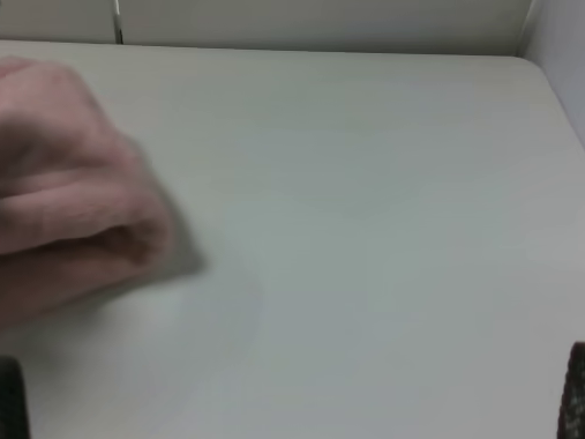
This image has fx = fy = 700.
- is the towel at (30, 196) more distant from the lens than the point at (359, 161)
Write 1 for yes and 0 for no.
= 0
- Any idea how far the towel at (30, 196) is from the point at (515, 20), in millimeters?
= 540
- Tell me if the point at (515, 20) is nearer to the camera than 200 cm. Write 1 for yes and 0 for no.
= 1
